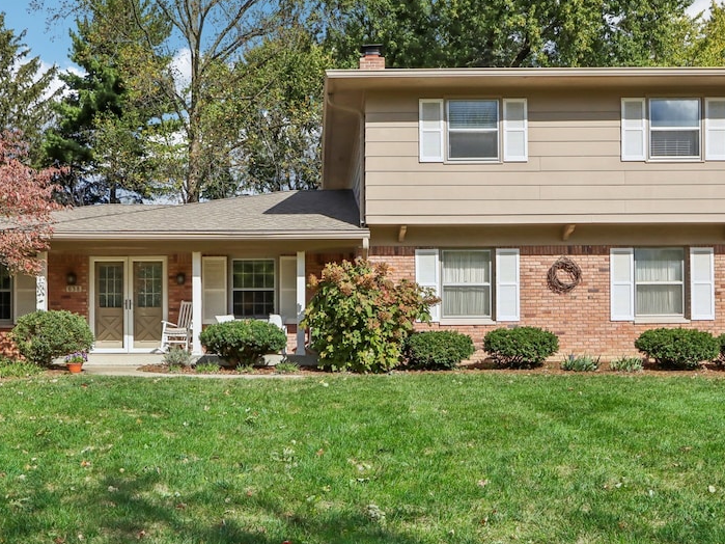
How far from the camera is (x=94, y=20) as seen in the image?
2794cm

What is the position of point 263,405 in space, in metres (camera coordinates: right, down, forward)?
(-1.14, 1.54, 8.38)

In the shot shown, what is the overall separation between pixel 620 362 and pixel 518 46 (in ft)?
55.3

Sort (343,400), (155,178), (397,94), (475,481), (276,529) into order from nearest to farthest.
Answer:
(276,529) < (475,481) < (343,400) < (397,94) < (155,178)

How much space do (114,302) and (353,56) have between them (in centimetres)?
1453

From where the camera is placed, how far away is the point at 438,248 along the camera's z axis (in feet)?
45.4

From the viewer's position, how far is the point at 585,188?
13.4 metres

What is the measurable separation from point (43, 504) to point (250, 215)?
10352mm

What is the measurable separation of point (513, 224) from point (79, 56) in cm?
2133

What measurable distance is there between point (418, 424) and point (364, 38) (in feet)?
69.4

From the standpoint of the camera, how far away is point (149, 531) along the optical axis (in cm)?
441

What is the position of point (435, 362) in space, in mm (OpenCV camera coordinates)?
(1203, 1513, 12304)

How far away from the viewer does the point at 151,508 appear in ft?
15.7

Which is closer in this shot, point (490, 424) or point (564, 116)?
point (490, 424)

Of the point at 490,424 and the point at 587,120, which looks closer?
the point at 490,424

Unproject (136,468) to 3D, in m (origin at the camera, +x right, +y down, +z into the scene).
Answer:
(-1.76, 1.53, 5.61)

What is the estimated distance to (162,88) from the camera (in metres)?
24.3

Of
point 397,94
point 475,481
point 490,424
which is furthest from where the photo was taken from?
point 397,94

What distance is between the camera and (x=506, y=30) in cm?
2535

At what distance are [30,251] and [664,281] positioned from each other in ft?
38.7

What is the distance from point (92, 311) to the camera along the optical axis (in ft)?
49.1

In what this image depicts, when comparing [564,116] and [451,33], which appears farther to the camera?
[451,33]

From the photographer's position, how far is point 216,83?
24133 millimetres
